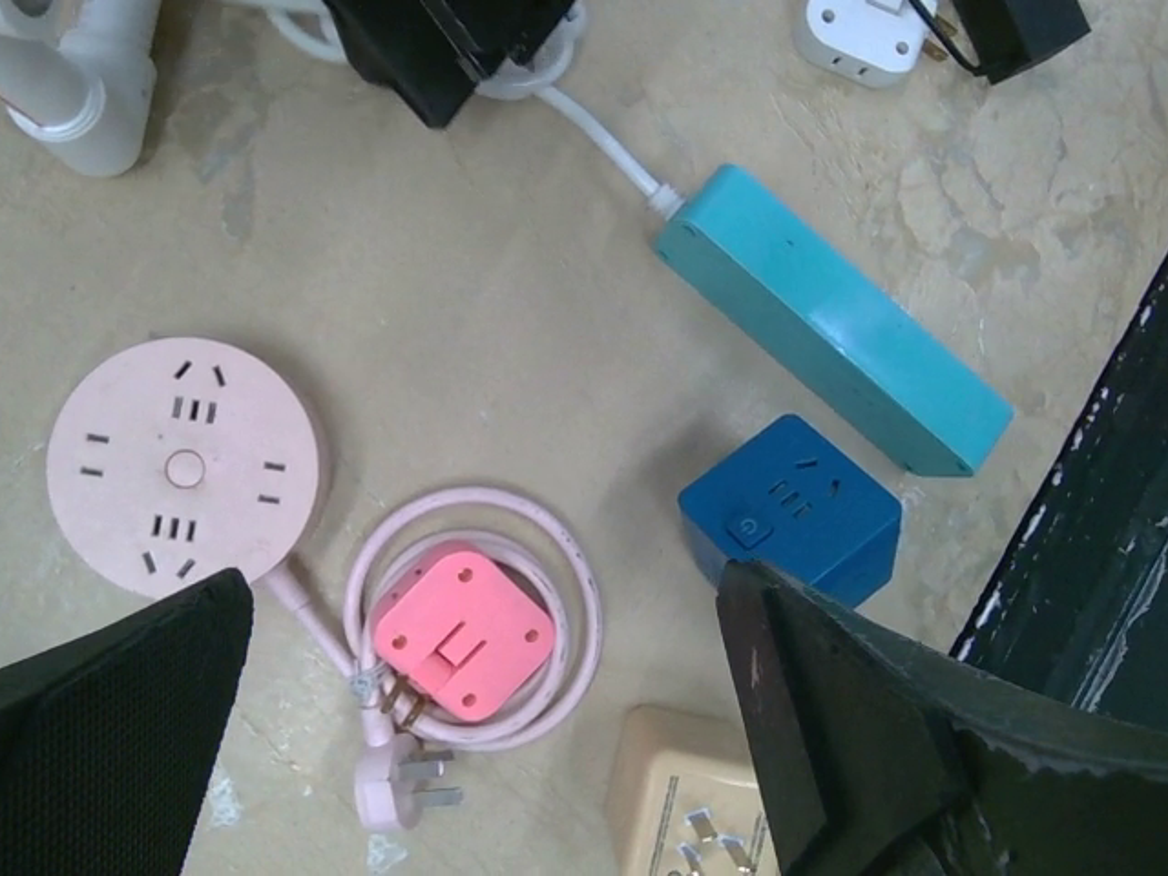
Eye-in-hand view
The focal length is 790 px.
distance from camera to the blue cube socket at <787, 506>?
A. 619 mm
B. 283 mm
C. 2966 mm
D. 1355 mm
B

Please report the distance between the lens and the plug at <395, 767>.
A. 203 mm
B. 301 mm
B

Can you see whether the teal power strip or the white adapter at <847, 50> is farther from the camera?
A. the teal power strip
B. the white adapter
B

What would a ruler say the teal power strip is, lengthwise?
A. 311 mm
B. 147 mm
B

Camera-to-pink adapter at <460, 630> range?
A. 205 mm
B. 307 mm
B

